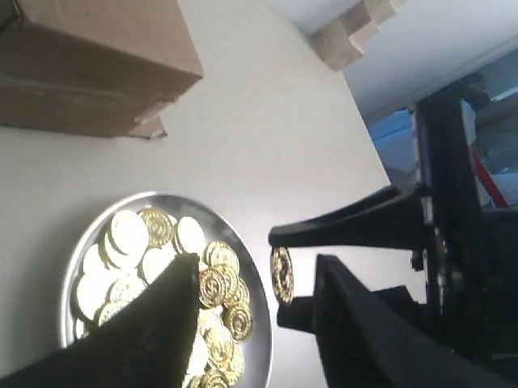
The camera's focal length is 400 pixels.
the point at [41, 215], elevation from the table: 0.0 inches.
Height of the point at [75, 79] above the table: 2.7 inches.
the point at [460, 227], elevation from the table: 8.6 inches.
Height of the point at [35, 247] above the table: 0.0 inches.
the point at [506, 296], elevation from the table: 8.8 inches.
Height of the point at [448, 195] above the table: 8.6 inches.
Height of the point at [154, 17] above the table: 4.1 inches.
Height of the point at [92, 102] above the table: 1.9 inches.
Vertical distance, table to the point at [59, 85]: 2.4 inches.
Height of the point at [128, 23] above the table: 4.1 inches.
